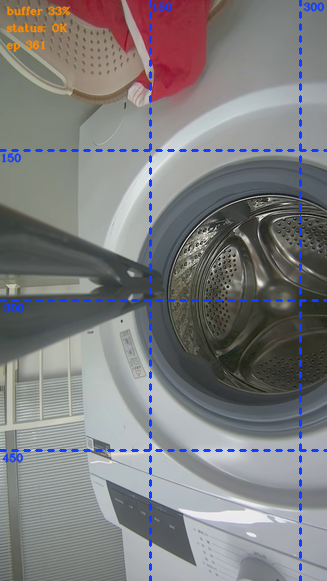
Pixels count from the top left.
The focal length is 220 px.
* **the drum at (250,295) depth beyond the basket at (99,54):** 30 cm
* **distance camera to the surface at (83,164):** 50 cm
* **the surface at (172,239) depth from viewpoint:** 40 cm
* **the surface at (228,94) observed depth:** 29 cm
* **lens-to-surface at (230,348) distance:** 67 cm
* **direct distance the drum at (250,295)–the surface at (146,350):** 41 cm
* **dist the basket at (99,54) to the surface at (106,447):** 66 cm
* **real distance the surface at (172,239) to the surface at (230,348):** 42 cm
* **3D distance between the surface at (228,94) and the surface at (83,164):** 34 cm
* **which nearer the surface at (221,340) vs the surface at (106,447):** The surface at (106,447)
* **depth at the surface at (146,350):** 36 cm
